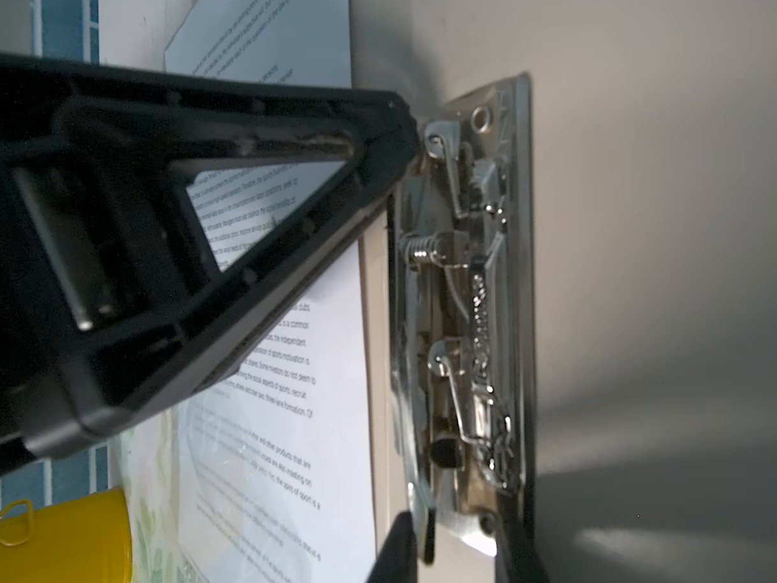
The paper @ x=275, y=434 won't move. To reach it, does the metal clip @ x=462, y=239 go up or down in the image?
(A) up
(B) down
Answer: B
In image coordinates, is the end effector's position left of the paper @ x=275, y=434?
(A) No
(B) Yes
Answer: A
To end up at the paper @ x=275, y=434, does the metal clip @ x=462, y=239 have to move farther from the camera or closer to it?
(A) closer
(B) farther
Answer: B
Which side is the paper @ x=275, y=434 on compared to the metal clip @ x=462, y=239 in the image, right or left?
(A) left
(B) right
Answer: A
